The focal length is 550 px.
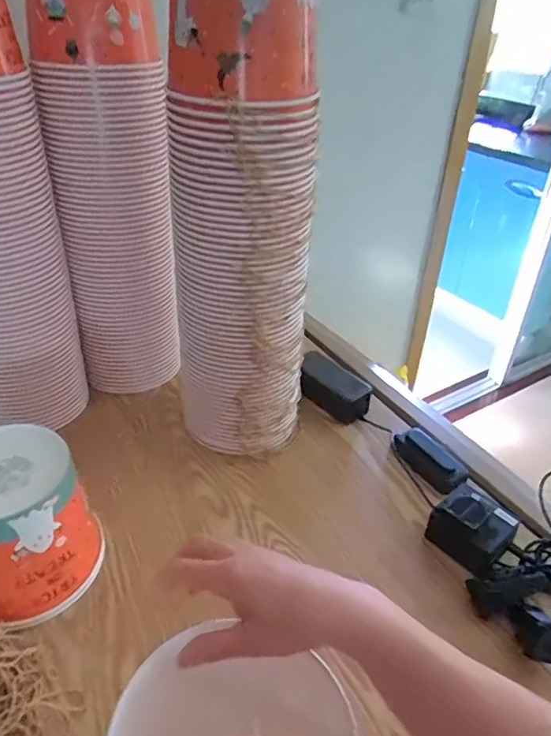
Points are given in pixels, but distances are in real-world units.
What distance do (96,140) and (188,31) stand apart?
0.24m

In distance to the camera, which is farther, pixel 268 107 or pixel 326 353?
pixel 326 353

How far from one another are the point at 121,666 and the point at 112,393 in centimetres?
41.7

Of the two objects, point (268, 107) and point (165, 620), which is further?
point (165, 620)

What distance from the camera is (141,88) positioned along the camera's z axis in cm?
65.4

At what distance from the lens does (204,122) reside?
0.53 m

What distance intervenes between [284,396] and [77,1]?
524mm

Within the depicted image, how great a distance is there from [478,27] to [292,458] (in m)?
1.21

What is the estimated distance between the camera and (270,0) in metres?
0.48

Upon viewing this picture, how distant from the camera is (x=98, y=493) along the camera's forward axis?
2.290 feet

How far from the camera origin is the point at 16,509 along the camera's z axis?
511 mm

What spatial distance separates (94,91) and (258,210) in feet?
0.94

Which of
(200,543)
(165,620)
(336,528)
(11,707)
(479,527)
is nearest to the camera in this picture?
(200,543)

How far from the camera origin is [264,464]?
75.6 centimetres

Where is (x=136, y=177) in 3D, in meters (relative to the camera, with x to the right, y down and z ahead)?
(-0.182, -0.250, 0.714)

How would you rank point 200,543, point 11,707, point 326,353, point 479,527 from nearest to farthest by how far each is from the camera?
point 200,543 < point 11,707 < point 479,527 < point 326,353

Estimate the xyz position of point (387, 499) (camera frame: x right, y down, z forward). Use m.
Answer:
(0.147, 0.173, 0.737)

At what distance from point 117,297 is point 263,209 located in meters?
0.32

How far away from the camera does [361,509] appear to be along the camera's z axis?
0.73 metres

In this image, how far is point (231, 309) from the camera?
25.96 inches

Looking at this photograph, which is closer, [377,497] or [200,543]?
[200,543]

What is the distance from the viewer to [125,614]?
0.59 m

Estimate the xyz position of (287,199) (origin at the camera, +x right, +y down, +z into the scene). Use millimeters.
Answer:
(12, -177, 575)
